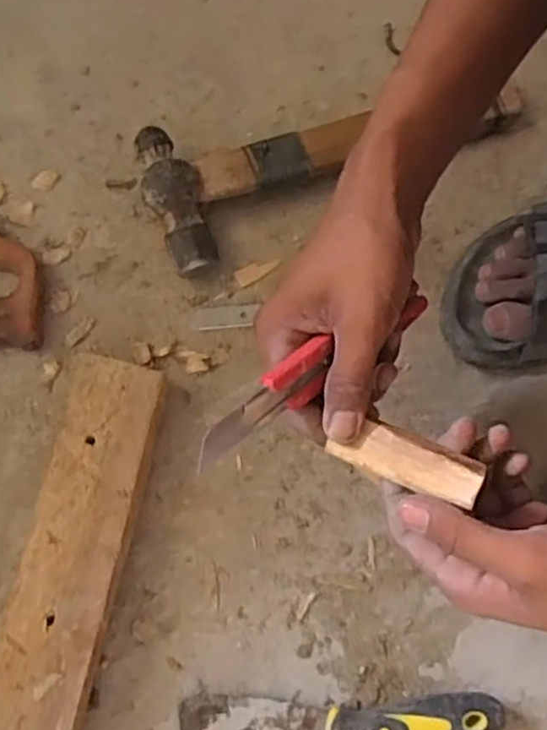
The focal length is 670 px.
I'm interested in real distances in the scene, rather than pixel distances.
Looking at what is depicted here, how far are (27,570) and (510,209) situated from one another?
43.7cm

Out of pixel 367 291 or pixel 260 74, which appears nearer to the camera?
pixel 367 291

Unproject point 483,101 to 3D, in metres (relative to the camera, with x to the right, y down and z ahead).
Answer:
(0.110, -0.138, 0.358)

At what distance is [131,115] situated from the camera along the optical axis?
545 millimetres

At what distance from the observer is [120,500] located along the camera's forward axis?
42.5cm

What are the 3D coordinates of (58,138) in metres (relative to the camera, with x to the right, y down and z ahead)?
(-0.169, -0.178, 0.531)

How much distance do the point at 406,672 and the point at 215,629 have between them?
12.8 cm

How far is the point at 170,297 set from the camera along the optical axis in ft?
1.664

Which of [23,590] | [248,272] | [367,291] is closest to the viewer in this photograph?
[367,291]

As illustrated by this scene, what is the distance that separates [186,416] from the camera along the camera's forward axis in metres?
0.478

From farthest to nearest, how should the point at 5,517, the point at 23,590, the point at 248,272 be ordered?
1. the point at 248,272
2. the point at 5,517
3. the point at 23,590

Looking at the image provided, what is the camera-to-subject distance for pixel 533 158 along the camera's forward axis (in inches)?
21.65

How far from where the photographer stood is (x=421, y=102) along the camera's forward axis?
13.01 inches

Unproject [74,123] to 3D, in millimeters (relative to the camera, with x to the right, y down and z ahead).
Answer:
(-158, -191, 537)

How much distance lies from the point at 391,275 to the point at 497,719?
0.937 feet

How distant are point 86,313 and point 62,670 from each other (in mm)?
242

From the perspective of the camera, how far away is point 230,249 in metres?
0.516

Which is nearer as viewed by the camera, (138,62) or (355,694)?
(355,694)

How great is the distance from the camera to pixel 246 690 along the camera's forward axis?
43.1 centimetres

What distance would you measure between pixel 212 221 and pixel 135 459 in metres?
0.194

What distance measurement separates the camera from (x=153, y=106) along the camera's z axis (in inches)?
21.54

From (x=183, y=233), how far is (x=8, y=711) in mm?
324
